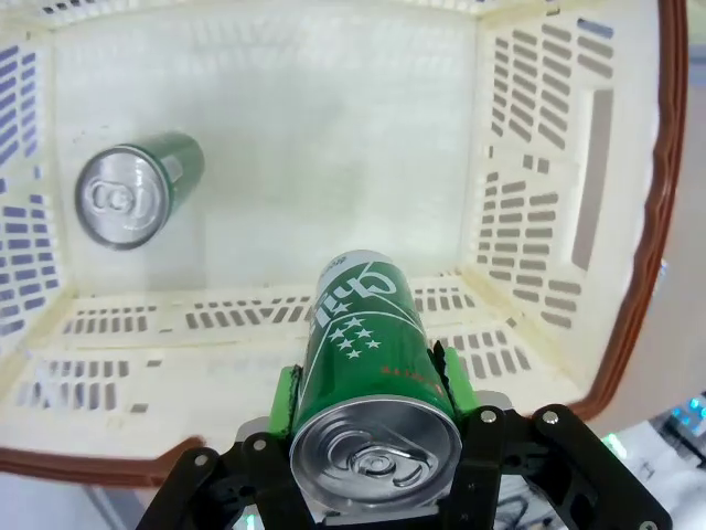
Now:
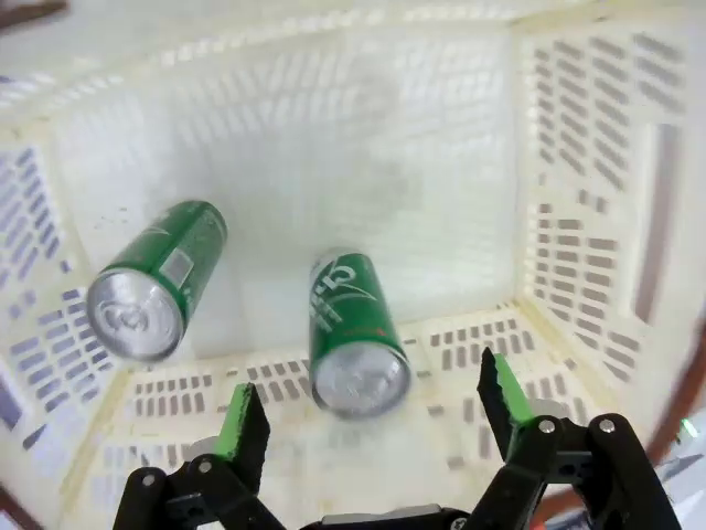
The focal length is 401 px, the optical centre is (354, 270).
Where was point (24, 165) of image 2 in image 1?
[26, 65]
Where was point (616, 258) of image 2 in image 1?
[555, 210]
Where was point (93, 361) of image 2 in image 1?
[42, 272]
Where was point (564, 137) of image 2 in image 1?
[513, 110]
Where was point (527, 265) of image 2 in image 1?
[472, 234]
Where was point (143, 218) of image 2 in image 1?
[123, 139]
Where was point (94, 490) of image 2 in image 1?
[21, 392]
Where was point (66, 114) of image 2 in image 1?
[75, 32]
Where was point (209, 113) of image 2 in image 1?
[205, 50]
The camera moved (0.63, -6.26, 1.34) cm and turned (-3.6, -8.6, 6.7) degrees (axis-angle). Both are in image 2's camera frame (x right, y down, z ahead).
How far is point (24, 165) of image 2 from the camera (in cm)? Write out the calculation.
Match in image 1: (26, 65)
Lens distortion: too large to triangulate
Depth ≈ 21.1 cm
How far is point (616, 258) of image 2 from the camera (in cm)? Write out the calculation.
Match in image 1: (555, 210)
Lens distortion: too large to triangulate
Depth ≈ 19.3 cm
